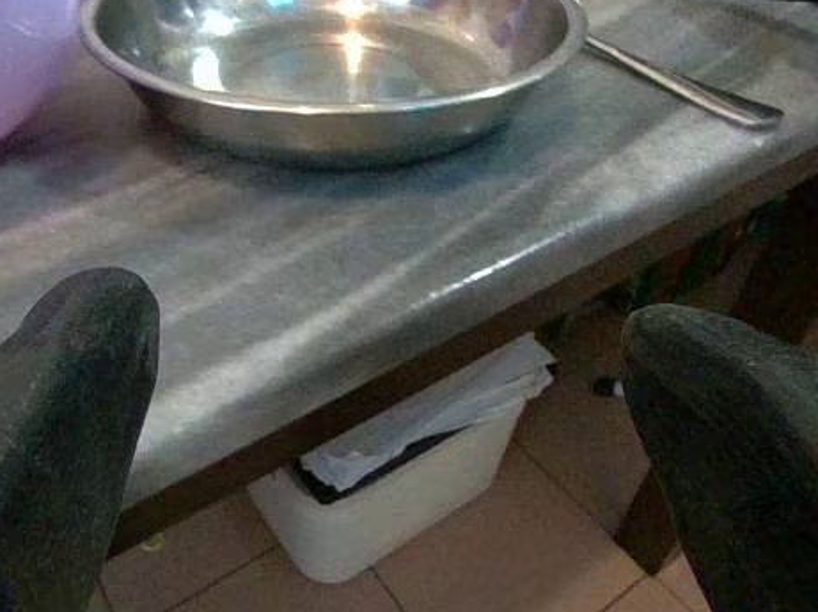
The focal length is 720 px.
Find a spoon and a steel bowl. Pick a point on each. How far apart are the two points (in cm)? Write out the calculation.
Spoon: at (739, 110), depth ≈ 24.5 cm
Steel bowl: at (332, 52), depth ≈ 26.5 cm
Offset across the image ≈ 14.1 cm
Depth offset = 26.5 - 24.5 = 2.0 cm
Straight-line distance = √(offset across the image² + depth offset²) = √(14.1² + 2.0²) = 14.2 cm
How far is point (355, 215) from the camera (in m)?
0.199
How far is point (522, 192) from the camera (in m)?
0.210
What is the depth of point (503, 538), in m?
0.896
